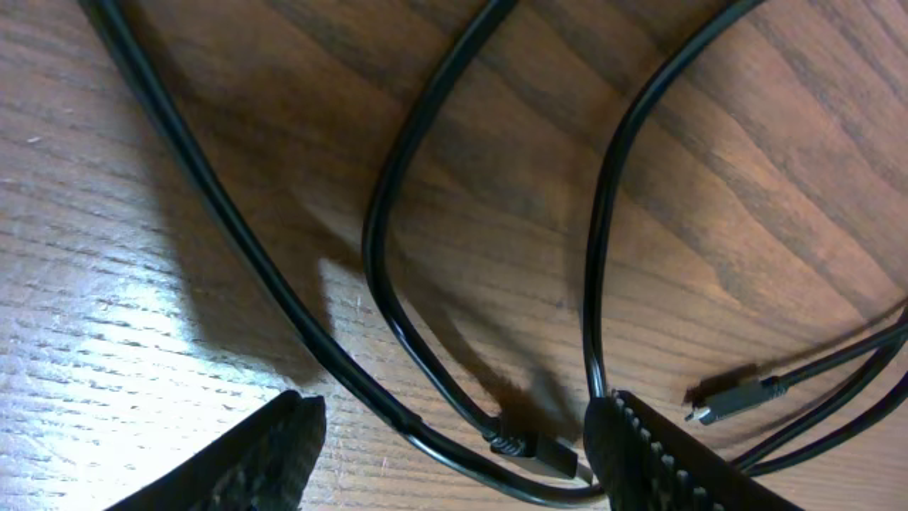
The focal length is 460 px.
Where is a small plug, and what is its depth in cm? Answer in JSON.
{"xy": [720, 405], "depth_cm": 14.7}
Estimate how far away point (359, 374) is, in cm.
10.1
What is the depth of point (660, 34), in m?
0.096
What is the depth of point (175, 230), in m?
0.083
